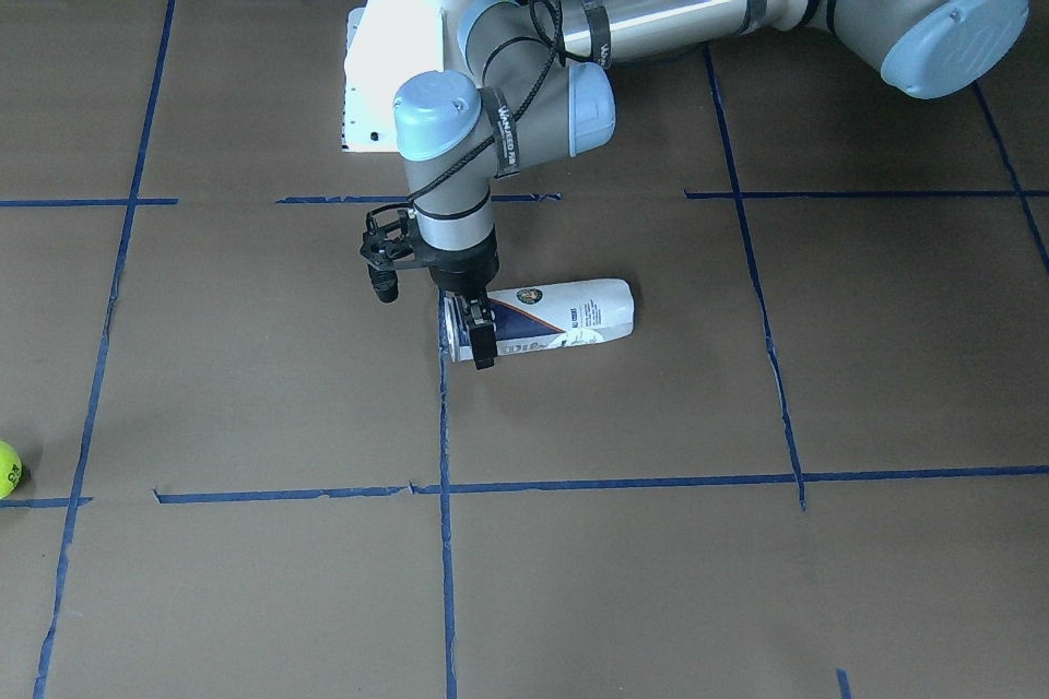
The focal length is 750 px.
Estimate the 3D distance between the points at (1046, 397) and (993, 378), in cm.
6.3
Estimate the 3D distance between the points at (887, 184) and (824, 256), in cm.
16.6
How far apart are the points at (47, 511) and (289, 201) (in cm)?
46.5
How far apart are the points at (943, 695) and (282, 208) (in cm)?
93.9
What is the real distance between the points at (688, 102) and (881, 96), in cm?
29.2
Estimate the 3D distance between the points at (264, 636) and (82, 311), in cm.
45.8
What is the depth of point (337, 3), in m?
1.129
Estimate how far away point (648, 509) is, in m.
0.836
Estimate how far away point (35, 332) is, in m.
0.889
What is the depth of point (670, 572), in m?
0.809
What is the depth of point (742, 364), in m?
0.917
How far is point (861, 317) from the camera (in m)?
0.948
